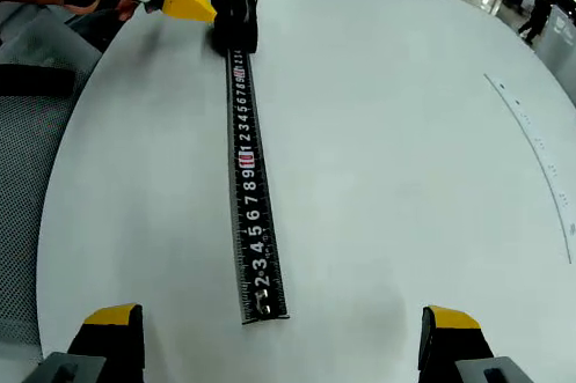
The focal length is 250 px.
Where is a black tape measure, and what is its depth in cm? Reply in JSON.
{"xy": [254, 241], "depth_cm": 13.8}
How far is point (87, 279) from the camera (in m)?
0.135
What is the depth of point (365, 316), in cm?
13.0
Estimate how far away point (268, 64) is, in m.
0.221
